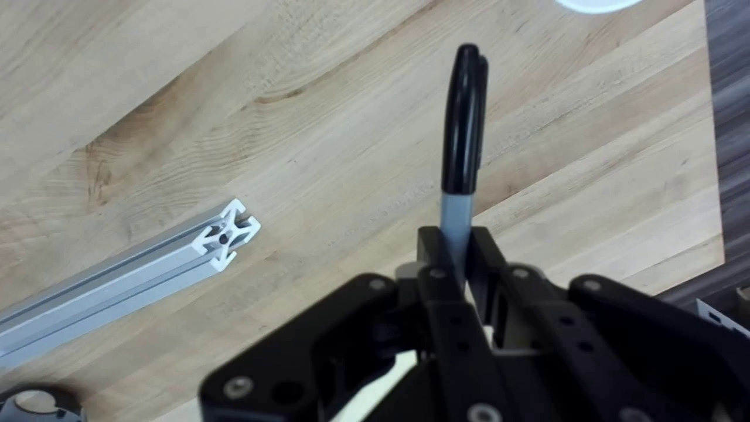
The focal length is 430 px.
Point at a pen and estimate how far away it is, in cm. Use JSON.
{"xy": [459, 164], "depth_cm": 15.3}
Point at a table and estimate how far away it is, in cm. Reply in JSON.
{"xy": [352, 147], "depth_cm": 35.0}
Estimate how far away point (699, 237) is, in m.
0.496
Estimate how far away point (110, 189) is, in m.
0.342
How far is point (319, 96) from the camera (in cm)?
32.0
